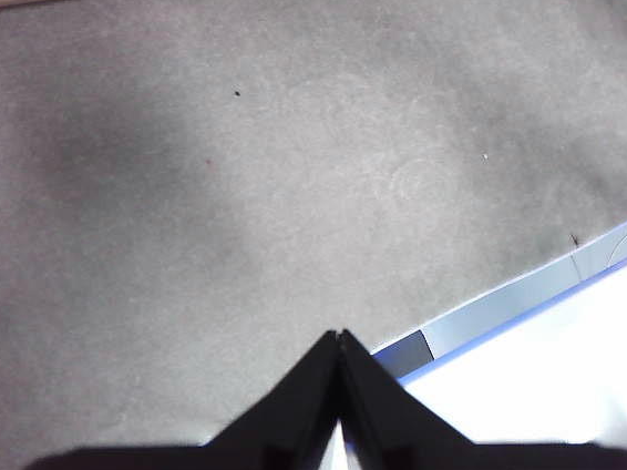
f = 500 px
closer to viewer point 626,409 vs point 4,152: point 4,152
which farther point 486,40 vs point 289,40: point 486,40
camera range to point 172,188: 0.299 m
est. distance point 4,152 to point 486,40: 0.340 m
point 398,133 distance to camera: 0.354 m
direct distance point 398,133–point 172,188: 0.159 m
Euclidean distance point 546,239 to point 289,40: 0.237 m
